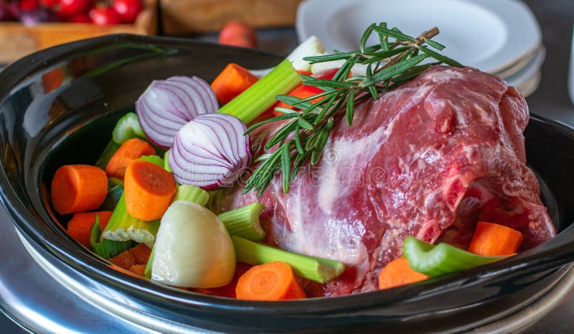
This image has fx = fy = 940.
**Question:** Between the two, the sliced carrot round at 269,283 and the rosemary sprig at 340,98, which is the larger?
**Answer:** For the sliced carrot round at 269,283 versus the rosemary sprig at 340,98, the larger object is the rosemary sprig.

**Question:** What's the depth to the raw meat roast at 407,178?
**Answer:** The distance from the camera to the raw meat roast at 407,178 is 59.7 cm.

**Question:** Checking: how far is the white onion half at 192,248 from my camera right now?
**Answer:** Measured from the camera, the white onion half at 192,248 is 60.3 cm away.

